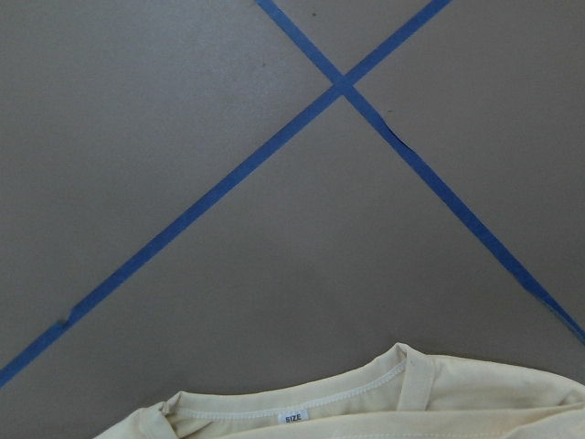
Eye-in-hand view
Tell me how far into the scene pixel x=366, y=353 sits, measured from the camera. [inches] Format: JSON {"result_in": 11.3}
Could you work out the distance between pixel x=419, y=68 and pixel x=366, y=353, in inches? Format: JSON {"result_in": 8.2}
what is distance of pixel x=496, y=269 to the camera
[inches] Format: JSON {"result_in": 11.4}
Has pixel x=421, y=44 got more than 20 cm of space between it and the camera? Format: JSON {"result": true}
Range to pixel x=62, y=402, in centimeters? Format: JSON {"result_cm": 29.3}
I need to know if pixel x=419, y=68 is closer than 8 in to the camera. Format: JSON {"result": false}
